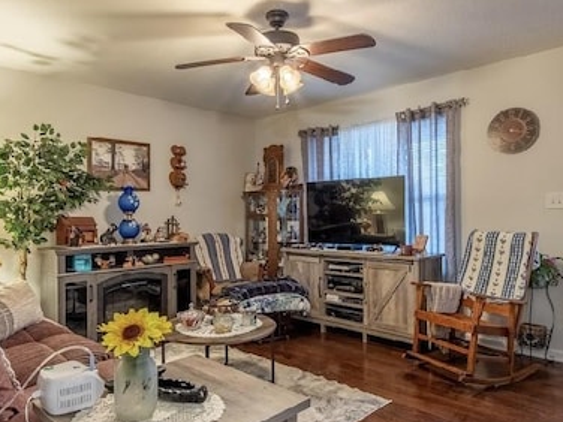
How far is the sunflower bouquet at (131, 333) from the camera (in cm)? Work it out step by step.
Edge pixels: (101, 341), (172, 324)
Real size ≈ 18.7 cm
Apparent size = √((172 - 101)² + (341 - 324)²) = 73 px
Focal length ≈ 450 px
Distance = focal length · real size / apparent size = 450 · 18.7 / 73 = 115.3 cm
